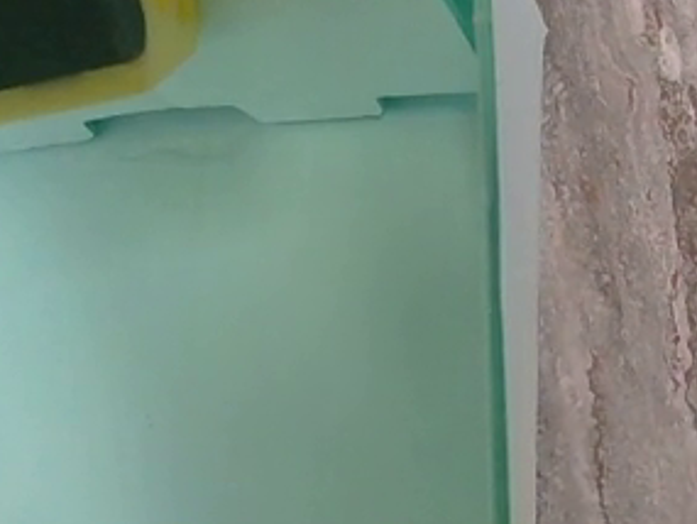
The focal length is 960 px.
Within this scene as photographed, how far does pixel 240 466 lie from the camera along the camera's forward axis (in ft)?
0.445

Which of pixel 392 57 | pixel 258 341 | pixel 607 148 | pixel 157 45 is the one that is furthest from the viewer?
pixel 607 148

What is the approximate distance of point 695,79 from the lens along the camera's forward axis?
0.970 feet

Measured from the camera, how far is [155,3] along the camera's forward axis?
0.081 metres

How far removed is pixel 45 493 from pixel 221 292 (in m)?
0.040

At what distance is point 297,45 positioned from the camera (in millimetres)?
116

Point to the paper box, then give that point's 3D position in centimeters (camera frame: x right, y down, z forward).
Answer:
(199, 397), at (-2.0, 1.9, 13.9)

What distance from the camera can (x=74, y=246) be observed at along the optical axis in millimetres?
146

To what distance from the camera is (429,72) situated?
118 millimetres

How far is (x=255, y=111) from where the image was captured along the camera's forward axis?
132 mm

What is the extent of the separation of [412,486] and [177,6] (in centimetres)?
6.7

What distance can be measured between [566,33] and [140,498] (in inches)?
6.90

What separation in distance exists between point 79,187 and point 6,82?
74 millimetres

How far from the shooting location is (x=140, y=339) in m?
0.142

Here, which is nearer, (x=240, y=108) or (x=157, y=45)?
(x=157, y=45)

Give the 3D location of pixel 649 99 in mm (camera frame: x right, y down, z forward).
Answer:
(91, -49, 279)

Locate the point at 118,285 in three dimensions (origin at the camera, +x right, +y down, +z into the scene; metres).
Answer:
(-0.032, 0.003, 0.143)

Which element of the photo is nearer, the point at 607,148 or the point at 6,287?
the point at 6,287
